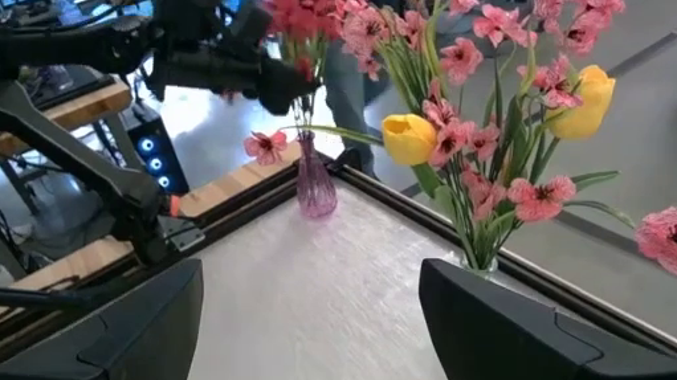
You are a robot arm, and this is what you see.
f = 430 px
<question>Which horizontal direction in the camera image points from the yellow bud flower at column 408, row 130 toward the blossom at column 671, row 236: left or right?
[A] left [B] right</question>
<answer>[B] right</answer>
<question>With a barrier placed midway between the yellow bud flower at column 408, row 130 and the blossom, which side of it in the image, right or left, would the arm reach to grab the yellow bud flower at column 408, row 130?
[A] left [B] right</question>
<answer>[A] left</answer>
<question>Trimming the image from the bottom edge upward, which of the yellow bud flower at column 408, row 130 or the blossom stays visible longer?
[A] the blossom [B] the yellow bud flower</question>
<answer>[B] the yellow bud flower</answer>
